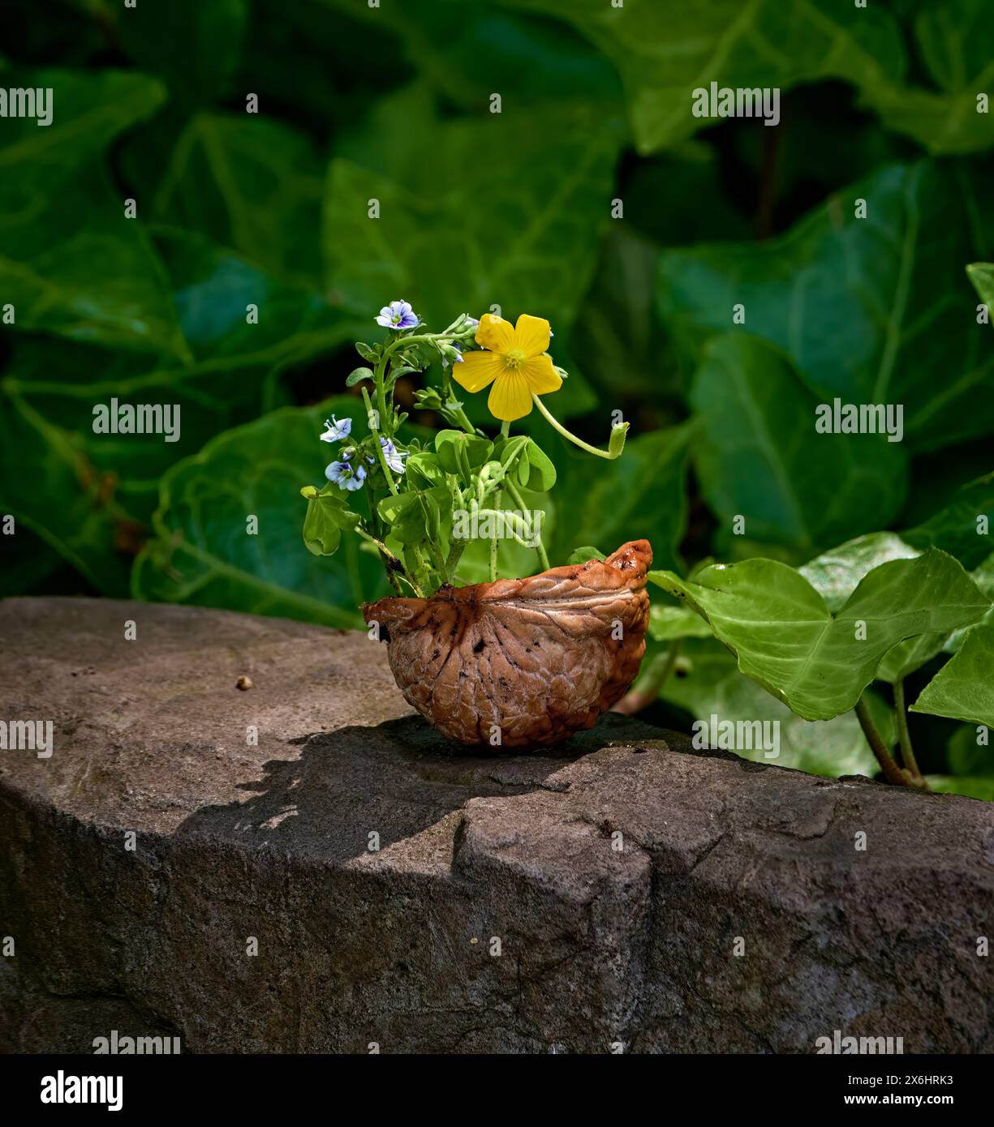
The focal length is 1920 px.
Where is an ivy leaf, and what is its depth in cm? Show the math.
Position in the image: (818, 636)
Edge pixels: (659, 585), (987, 609)
Size in the image = √((987 - 659)² + (609 - 585)²) = 329 px
True size ≈ 4.7 cm
Depth = focal length · true size / size in the image = 1920 · 4.7 / 329 = 27.4 cm
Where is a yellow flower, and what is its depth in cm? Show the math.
Position in the image: (509, 364)
Edge pixels: (501, 421), (522, 314)
Size in the image = √((522 - 501)² + (421 - 314)²) = 109 px
True size ≈ 1.5 cm
Depth = focal length · true size / size in the image = 1920 · 1.5 / 109 = 26.4 cm
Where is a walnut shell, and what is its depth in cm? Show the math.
Position in the image: (520, 648)
Edge pixels: (393, 678), (647, 619)
Size in the image = √((647 - 393)² + (678 - 619)²) = 261 px
True size ≈ 3.6 cm
Depth = focal length · true size / size in the image = 1920 · 3.6 / 261 = 26.5 cm
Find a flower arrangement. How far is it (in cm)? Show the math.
Position in the image: (467, 497)
Edge pixels: (396, 301), (548, 740)
Size in the image = √((548 - 396)² + (740 - 301)²) = 465 px
True size ≈ 6.6 cm
Depth = focal length · true size / size in the image = 1920 · 6.6 / 465 = 27.3 cm
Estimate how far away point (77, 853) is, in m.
0.26
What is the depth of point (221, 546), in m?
0.35
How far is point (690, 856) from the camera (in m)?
0.24
